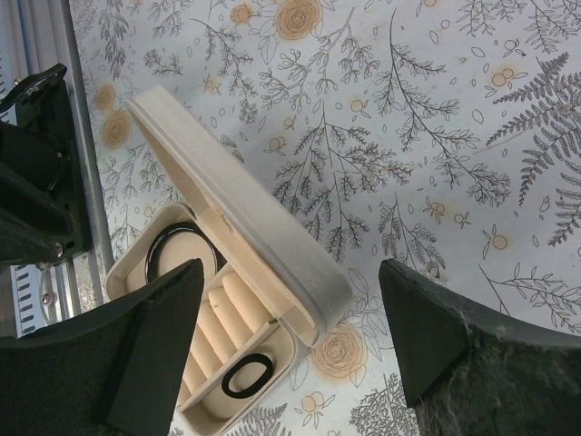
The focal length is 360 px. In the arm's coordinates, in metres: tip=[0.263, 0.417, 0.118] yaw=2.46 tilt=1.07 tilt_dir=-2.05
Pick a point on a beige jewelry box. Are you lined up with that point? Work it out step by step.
Beige jewelry box: at (279, 294)
Where the gripper would land if lowered vertically: (292, 266)
Error right in the image ≈ -0.041 m
Error up in the image ≈ -0.016 m
Image right, in the arm's axes = (cos(yaw), sin(yaw)) = (cos(2.46), sin(2.46)) = (-0.777, 0.630)
Image up, in the arm's axes = (-sin(yaw), cos(yaw)) = (-0.630, -0.777)
Move = error right × image right + error up × image up = -0.041 × (-0.777, 0.630) + (-0.016) × (-0.630, -0.777) = (0.042, -0.013) m
New position = tip + move = (0.263, 0.417) + (0.042, -0.013) = (0.305, 0.404) m
Distance to move = √(0.042² + (-0.013)²) = 0.044 m
Lined up (within 0.02 m)? 0.044 ≥ 0.02, so no
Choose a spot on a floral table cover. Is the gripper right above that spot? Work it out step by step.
Floral table cover: at (410, 126)
Where the gripper would land if lowered vertically: (292, 266)
Error right in the image ≈ 0.047 m
Error up in the image ≈ 0.100 m
Image right, in the arm's axes = (cos(yaw), sin(yaw)) = (cos(2.46), sin(2.46)) = (-0.777, 0.630)
Image up, in the arm's axes = (-sin(yaw), cos(yaw)) = (-0.630, -0.777)
Move = error right × image right + error up × image up = 0.047 × (-0.777, 0.630) + 0.100 × (-0.630, -0.777) = (-0.100, -0.048) m
New position = tip + move = (0.263, 0.417) + (-0.100, -0.048) = (0.163, 0.369) m
Distance to move = √((-0.100)² + (-0.048)²) = 0.111 m
Lined up (within 0.02 m)? 0.111 ≥ 0.02, so no
